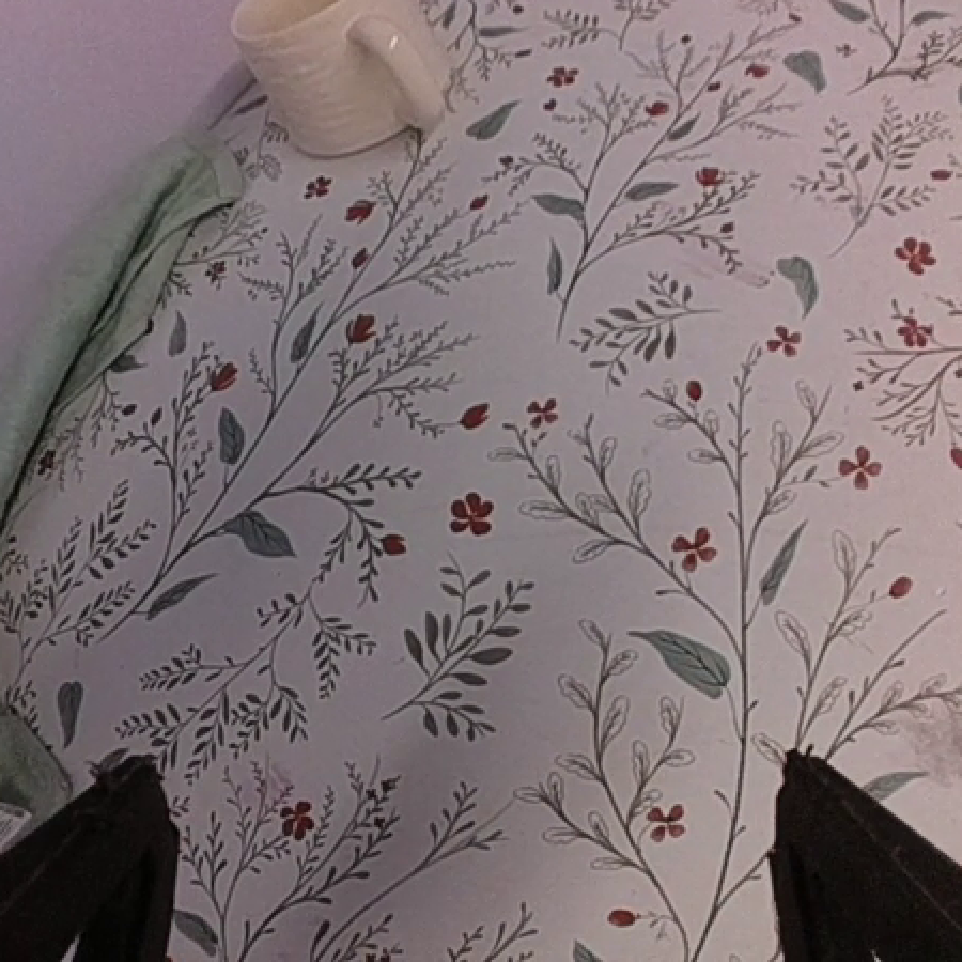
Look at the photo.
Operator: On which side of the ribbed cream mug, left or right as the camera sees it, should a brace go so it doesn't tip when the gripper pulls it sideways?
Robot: right
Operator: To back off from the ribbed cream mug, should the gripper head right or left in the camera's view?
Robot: right
